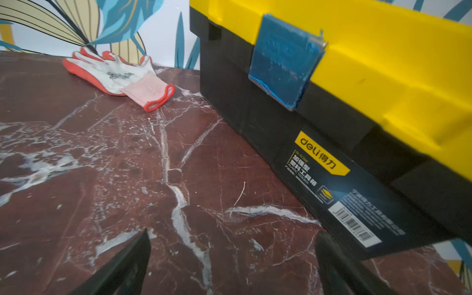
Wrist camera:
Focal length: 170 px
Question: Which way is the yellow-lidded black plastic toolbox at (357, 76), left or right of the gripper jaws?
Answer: right

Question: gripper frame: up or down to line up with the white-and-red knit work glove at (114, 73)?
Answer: up

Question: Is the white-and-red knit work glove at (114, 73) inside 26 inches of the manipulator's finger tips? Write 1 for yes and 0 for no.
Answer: 1

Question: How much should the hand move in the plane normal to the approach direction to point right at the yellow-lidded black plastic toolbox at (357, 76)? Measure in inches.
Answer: right: 3.2 and up: 3.0

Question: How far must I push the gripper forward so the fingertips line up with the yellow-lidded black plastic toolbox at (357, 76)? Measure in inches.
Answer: 2.1

